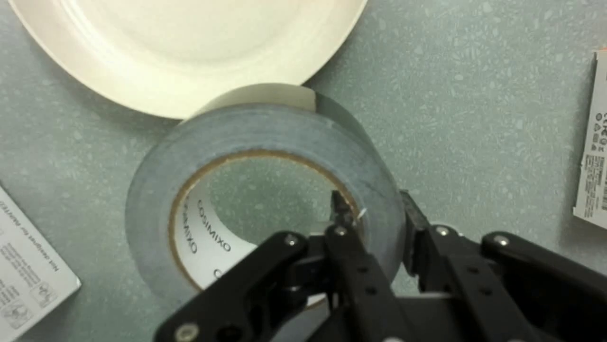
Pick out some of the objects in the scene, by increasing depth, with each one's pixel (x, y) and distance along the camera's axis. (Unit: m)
white plate: [166, 58], 0.253 m
white cardboard box: [34, 280], 0.264 m

